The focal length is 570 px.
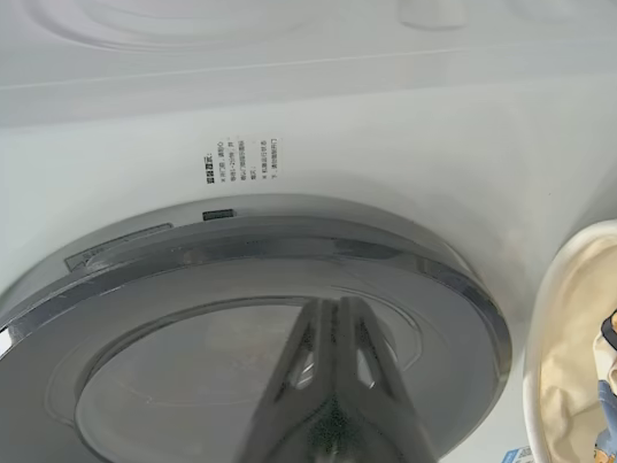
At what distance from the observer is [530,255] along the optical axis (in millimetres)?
441

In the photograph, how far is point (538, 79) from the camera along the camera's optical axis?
1.162 feet

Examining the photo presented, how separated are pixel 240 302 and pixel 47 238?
0.14 meters

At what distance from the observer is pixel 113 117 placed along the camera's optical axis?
33.1 cm

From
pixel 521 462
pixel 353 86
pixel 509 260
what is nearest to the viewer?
pixel 353 86

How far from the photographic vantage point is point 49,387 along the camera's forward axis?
42.6cm

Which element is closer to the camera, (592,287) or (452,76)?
(452,76)

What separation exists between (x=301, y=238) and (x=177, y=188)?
0.09 metres

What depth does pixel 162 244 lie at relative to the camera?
1.172 ft

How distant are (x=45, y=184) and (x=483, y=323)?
32.1cm

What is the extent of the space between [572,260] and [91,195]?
0.35m

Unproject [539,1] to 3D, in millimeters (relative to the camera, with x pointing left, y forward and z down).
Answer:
(-190, 456, -191)

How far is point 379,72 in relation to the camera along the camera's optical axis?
36.3 centimetres

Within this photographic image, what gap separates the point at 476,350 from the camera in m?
0.47

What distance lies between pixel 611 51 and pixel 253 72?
24.8 centimetres

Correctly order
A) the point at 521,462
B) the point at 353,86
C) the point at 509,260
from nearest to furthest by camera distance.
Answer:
the point at 353,86
the point at 509,260
the point at 521,462

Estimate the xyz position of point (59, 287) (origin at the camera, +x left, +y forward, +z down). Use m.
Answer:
(0.157, 0.362, 0.035)

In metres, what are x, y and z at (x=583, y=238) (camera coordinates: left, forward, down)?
(-0.202, 0.409, 0.005)

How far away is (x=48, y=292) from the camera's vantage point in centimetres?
36.5

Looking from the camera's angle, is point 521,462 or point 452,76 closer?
point 452,76

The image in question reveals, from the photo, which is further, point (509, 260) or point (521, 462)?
point (521, 462)

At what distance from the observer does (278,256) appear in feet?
1.17

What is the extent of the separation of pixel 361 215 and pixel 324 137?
6.5cm
